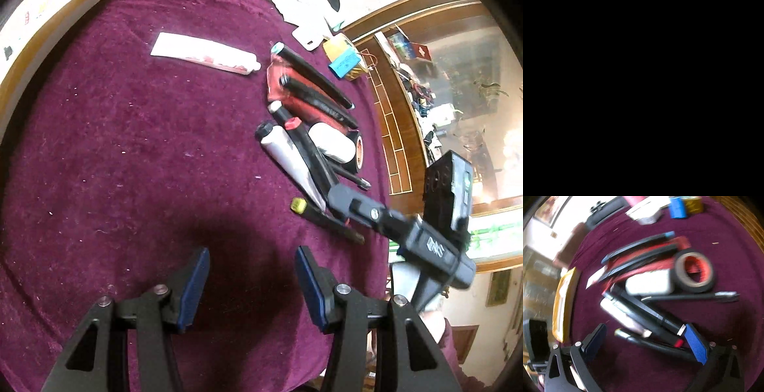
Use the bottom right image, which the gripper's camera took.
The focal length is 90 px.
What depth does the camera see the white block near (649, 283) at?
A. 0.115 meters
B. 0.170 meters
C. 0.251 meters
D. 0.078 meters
A.
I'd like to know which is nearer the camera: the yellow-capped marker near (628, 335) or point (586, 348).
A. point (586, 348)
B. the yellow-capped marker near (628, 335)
A.
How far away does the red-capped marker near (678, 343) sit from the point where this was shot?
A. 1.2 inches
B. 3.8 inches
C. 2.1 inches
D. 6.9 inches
B.
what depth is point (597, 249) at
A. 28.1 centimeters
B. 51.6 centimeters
A.
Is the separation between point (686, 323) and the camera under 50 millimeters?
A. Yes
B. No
B.
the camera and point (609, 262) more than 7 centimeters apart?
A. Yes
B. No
A.
